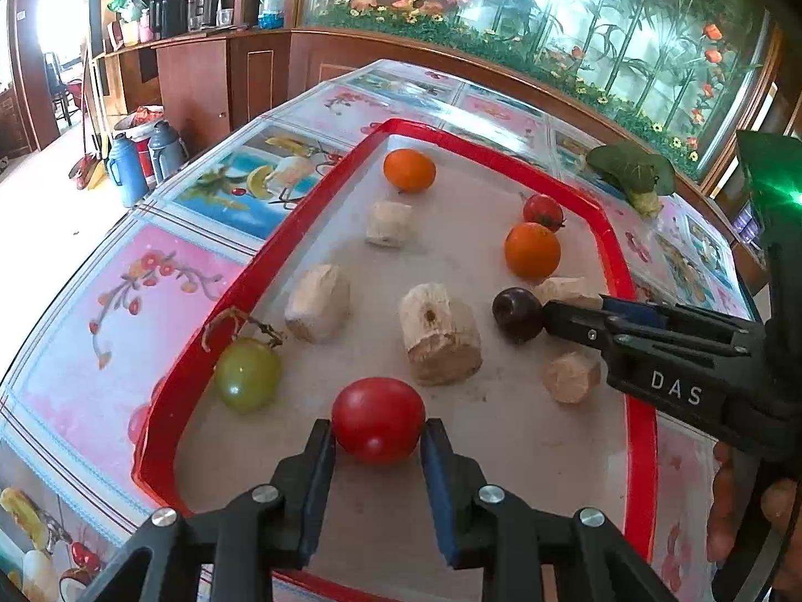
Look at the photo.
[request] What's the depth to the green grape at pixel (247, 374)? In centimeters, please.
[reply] 11.5 cm
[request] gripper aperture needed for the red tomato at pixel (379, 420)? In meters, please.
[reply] 0.031 m
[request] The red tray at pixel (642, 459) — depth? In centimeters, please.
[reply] 12.0 cm
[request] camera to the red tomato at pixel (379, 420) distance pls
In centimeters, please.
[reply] 10.7 cm
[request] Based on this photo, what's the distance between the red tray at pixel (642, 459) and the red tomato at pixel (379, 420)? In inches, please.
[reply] 5.2 in
